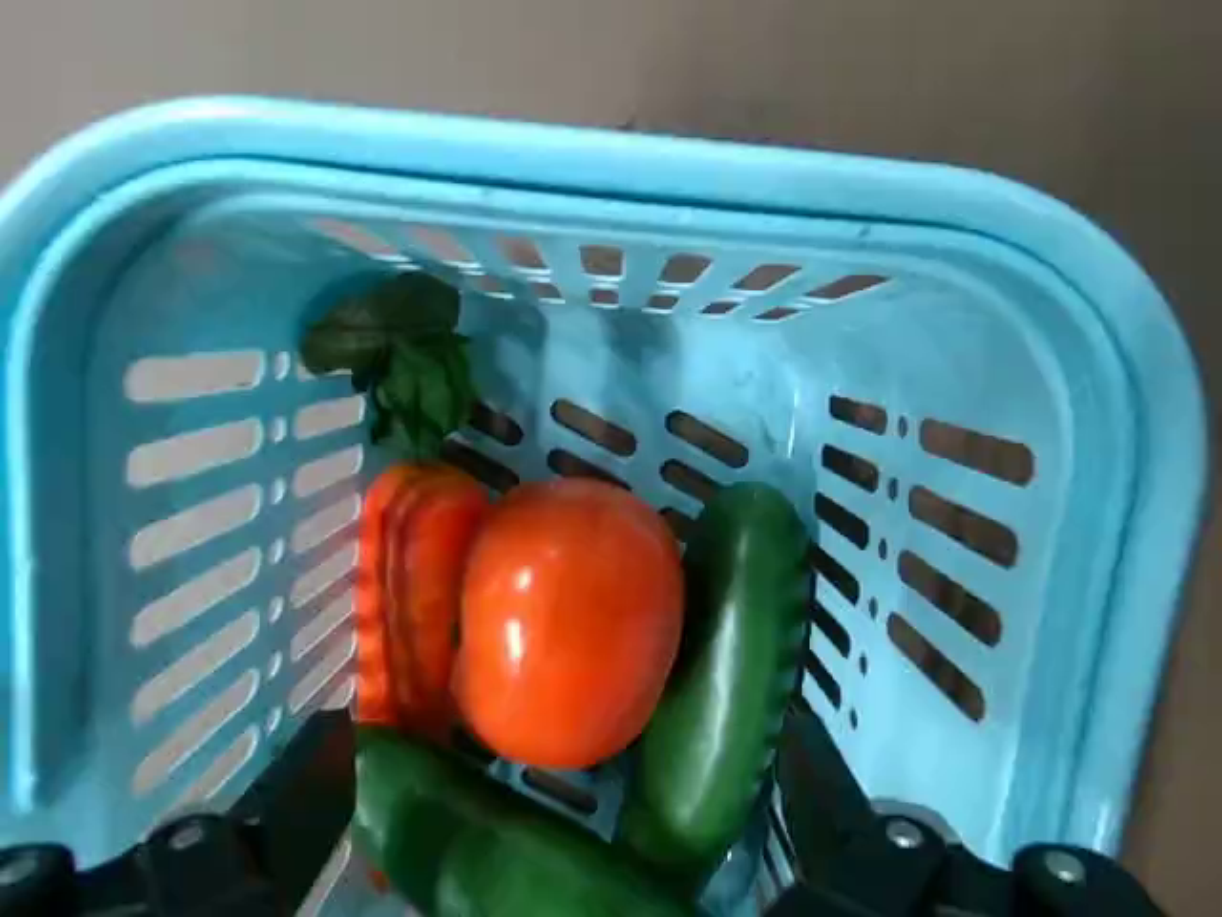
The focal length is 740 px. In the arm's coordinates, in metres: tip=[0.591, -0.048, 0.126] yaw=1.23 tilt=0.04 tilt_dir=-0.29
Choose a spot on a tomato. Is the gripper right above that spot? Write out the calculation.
Tomato: at (575, 577)
Spot straight below the gripper: (583, 628)
Offset right in the image ≈ -0.002 m
Offset up in the image ≈ 0.013 m
Image right, in the arm's axes = (cos(yaw), sin(yaw)) = (cos(1.23), sin(1.23)) = (0.334, 0.942)
Image up, in the arm's axes = (-sin(yaw), cos(yaw)) = (-0.942, 0.334)
Move = offset right × image right + offset up × image up = -0.002 × (0.334, 0.942) + 0.013 × (-0.942, 0.334) = (-0.013, 0.002) m
Goal = tip + move = (0.591, -0.048) + (-0.013, 0.002) = (0.578, -0.046) m
Distance to move = √((-0.013)² + 0.002²) = 0.013 m
Lined up (within 0.02 m)? 0.013 < 0.02, so yes
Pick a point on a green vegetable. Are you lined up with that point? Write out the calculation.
Green vegetable: at (707, 749)
Spot straight below the gripper: (583, 628)
Offset right in the image ≈ 0.039 m
Offset up in the image ≈ -0.053 m
Image right, in the arm's axes = (cos(yaw), sin(yaw)) = (cos(1.23), sin(1.23)) = (0.334, 0.942)
Image up, in the arm's axes = (-sin(yaw), cos(yaw)) = (-0.942, 0.334)
Move = offset right × image right + offset up × image up = 0.039 × (0.334, 0.942) + (-0.053) × (-0.942, 0.334) = (0.063, 0.019) m
Goal = tip + move = (0.591, -0.048) + (0.063, 0.019) = (0.654, -0.029) m
Distance to move = √(0.063² + 0.019²) = 0.066 m
Lined up (within 0.02 m)? 0.066 ≥ 0.02, so no
